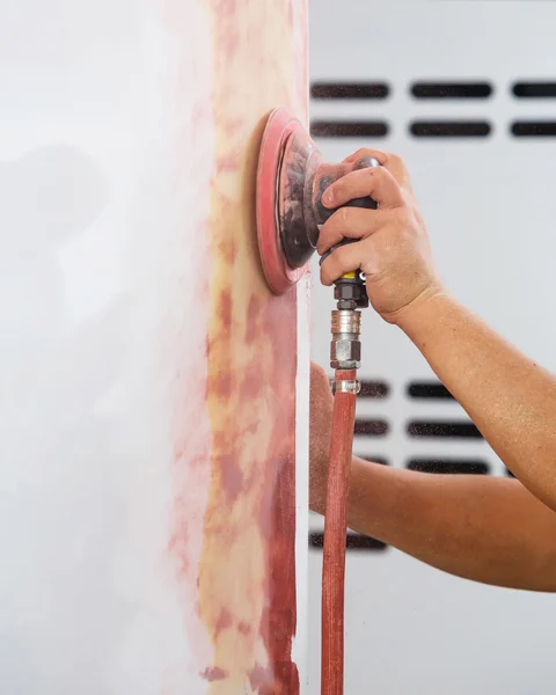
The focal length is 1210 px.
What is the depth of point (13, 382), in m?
0.763
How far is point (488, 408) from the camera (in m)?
1.006
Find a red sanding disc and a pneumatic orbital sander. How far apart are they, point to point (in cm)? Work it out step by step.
Red sanding disc: at (271, 200), depth ~ 97.5 cm
Pneumatic orbital sander: at (304, 221), depth ~ 102.5 cm
Difference in the image plane ~ 3.0 cm
Depth difference = 102.5 - 97.5 = 5.0 cm
Distance = sqrt(difference in the image plane**2 + depth difference**2) = sqrt(3.0**2 + 5.0**2) = 5.8 cm
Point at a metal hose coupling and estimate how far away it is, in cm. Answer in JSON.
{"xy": [345, 339], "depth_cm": 103.4}
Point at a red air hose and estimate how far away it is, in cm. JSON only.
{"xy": [337, 539], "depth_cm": 99.9}
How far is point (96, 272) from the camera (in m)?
0.791
